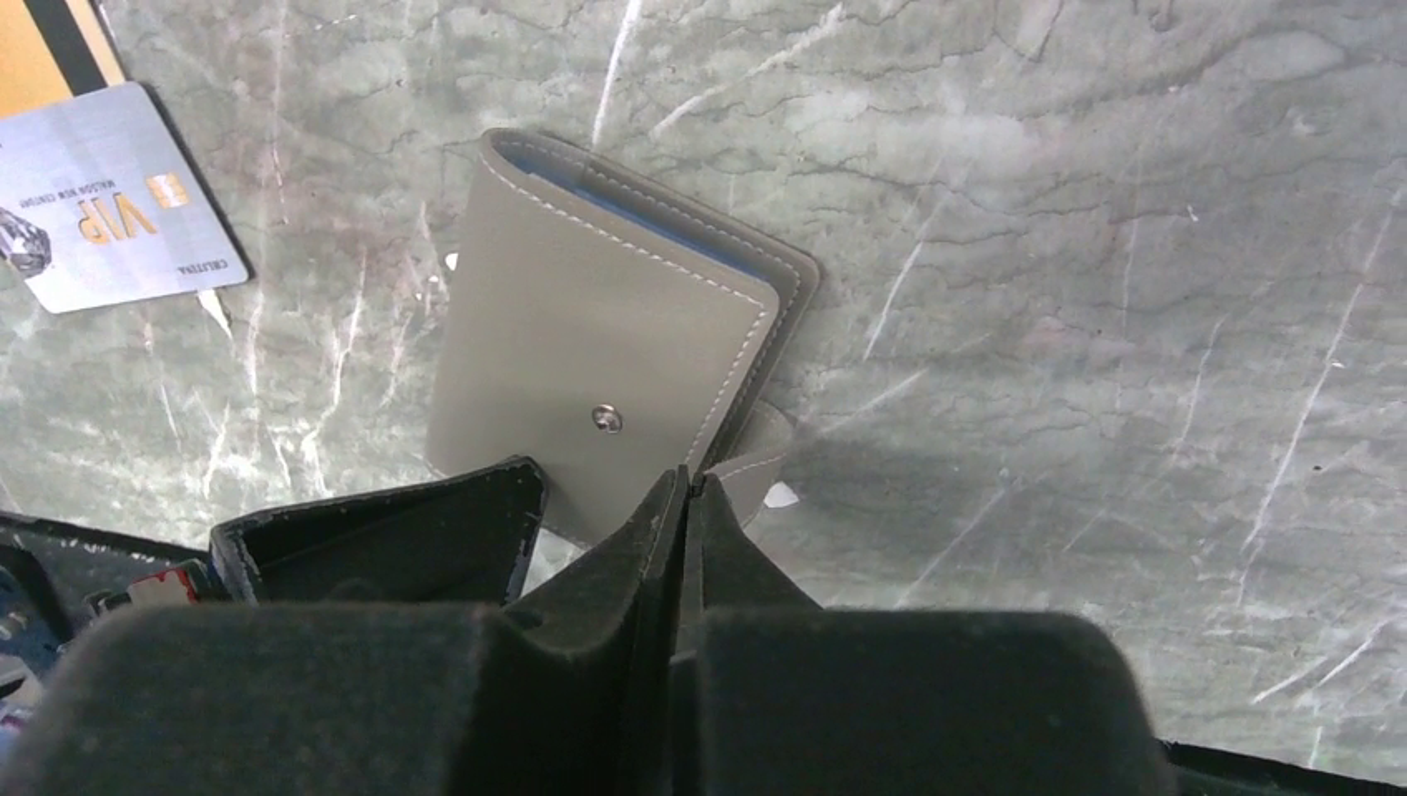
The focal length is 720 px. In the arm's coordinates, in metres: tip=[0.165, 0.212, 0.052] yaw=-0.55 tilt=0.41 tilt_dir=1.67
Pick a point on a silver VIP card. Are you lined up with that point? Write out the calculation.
Silver VIP card: at (115, 236)
Where the gripper would land: (718, 422)
Error right in the image ≈ -0.183 m
Error up in the image ≈ 0.025 m
Image right, in the arm's axes = (cos(yaw), sin(yaw)) = (cos(-0.55), sin(-0.55)) = (0.853, -0.523)
Image up, in the arm's axes = (-sin(yaw), cos(yaw)) = (0.523, 0.853)
Move = error right × image right + error up × image up = -0.183 × (0.853, -0.523) + 0.025 × (0.523, 0.853) = (-0.143, 0.117) m
Target = tip + move = (0.165, 0.212) + (-0.143, 0.117) = (0.022, 0.329) m
Length of the move = √((-0.143)² + 0.117²) = 0.185 m
Lined up (within 0.02 m)? 0.185 ≥ 0.02, so no
